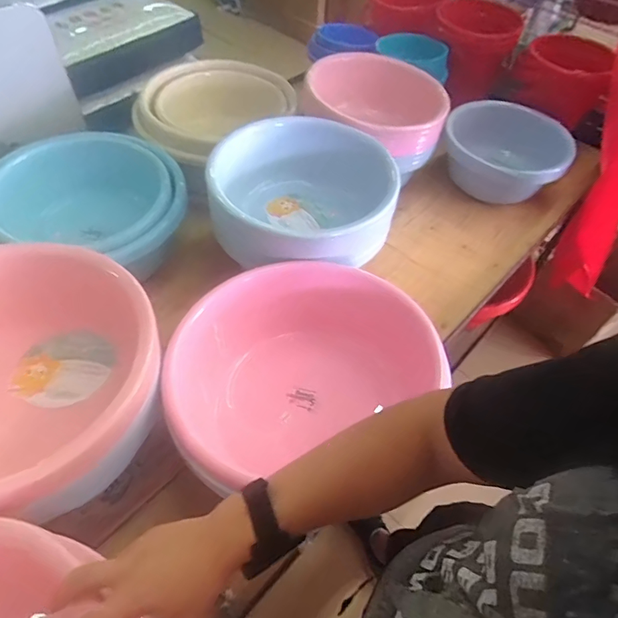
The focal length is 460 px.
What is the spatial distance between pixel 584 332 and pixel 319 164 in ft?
4.52

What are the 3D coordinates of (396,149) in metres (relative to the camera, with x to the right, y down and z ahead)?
(0.203, -0.368, 1.055)

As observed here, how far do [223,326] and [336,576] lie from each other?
2.984 feet

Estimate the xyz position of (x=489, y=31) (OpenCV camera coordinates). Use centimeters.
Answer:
(47.6, -73.2, 120.7)

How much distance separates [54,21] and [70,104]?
1496 millimetres

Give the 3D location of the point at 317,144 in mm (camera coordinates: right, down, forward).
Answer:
(17, -342, 949)

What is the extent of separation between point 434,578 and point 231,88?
3.856ft

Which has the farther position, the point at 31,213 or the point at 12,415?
the point at 31,213

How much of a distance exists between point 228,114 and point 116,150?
418 mm

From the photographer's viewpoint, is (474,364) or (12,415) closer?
(12,415)

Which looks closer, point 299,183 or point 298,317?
point 298,317

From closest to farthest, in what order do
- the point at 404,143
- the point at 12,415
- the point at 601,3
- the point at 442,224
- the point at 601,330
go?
the point at 12,415, the point at 404,143, the point at 442,224, the point at 601,3, the point at 601,330

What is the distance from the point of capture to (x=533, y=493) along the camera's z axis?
274 millimetres

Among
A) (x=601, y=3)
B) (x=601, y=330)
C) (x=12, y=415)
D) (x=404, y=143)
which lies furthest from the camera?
(x=601, y=330)

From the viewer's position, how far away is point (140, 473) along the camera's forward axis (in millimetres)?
733

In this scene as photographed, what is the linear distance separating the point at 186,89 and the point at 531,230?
961mm

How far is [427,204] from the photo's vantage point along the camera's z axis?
1189mm

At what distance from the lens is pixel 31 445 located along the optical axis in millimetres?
669

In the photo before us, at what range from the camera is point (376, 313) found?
0.76 m

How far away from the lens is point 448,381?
0.65 meters

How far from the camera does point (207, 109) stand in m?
1.26

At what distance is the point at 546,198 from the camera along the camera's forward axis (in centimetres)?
133.8

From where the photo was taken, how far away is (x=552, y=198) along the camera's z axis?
1.34 metres
